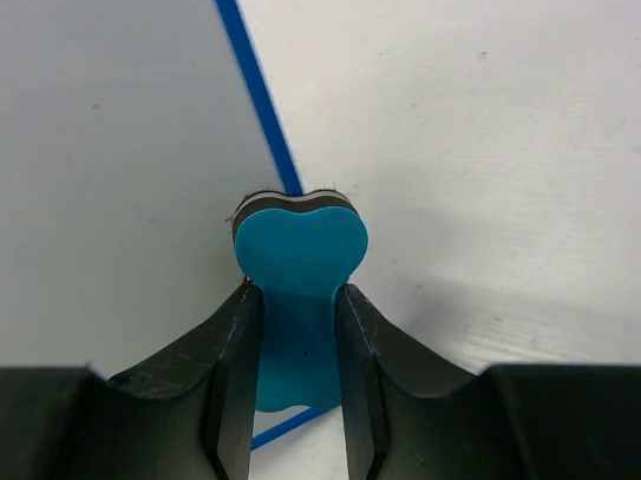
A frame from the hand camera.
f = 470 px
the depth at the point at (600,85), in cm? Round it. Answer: 19 centimetres
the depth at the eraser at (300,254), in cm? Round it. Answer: 13 centimetres
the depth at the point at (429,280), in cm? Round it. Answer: 19 centimetres
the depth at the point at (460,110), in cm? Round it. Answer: 22 centimetres
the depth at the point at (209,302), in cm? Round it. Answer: 16 centimetres
